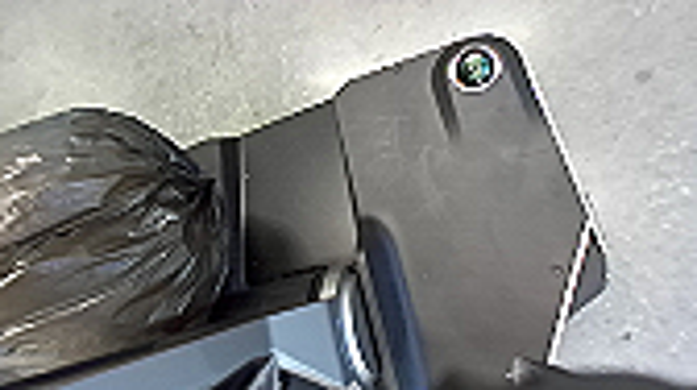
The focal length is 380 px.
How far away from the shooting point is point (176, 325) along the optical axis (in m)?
0.324

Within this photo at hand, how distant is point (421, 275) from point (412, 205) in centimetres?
7.8

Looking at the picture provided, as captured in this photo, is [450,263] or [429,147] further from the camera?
[429,147]

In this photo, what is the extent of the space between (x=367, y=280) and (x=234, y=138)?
13.34 inches

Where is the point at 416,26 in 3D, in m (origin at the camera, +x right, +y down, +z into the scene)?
(0.138, -0.337, 0.747)

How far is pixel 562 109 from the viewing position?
643mm

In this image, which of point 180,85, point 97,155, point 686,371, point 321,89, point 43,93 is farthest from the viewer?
point 43,93

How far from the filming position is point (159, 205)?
316 millimetres

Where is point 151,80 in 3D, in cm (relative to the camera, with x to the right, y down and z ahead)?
(-50.6, -29.6, 96.5)

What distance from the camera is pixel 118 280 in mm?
293

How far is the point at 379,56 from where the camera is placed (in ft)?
2.518

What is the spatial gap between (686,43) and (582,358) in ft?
1.736

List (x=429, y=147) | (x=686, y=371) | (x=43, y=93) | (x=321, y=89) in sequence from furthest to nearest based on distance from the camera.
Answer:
(x=43, y=93), (x=321, y=89), (x=686, y=371), (x=429, y=147)

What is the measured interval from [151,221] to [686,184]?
0.734 metres

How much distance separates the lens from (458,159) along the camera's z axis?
414 millimetres

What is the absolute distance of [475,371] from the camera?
14.34 inches

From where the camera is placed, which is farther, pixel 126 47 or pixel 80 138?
pixel 126 47

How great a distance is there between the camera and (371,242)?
408mm

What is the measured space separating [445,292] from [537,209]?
124mm

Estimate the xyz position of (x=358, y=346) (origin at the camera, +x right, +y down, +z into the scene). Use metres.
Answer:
(0.010, 0.139, 0.345)

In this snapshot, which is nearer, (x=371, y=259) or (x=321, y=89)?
(x=371, y=259)

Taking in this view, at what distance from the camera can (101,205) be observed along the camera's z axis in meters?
0.294

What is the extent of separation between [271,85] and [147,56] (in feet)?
1.290
